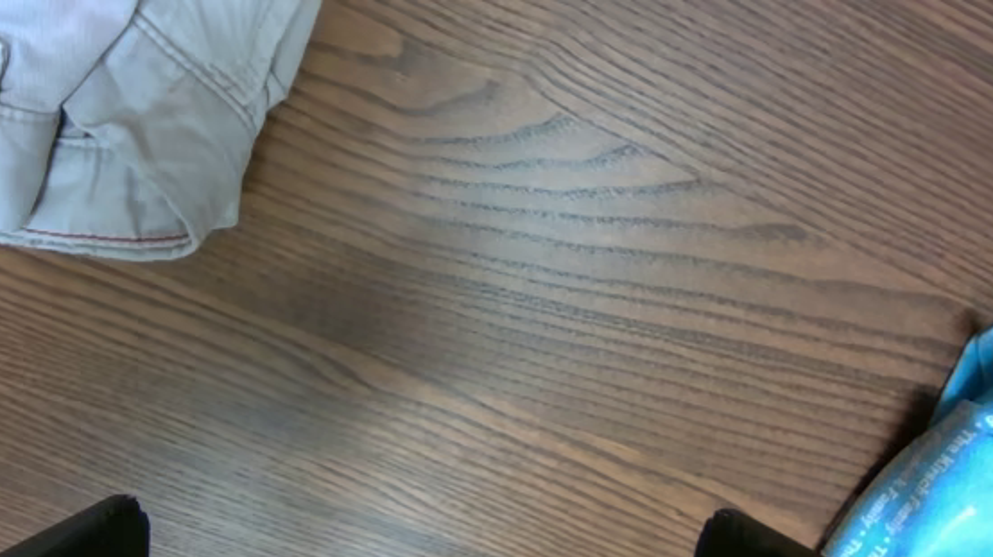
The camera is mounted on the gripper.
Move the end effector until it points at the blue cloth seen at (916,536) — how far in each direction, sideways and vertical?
right by 22.5 cm, then down by 13.1 cm
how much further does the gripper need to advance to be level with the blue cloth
12.4 cm
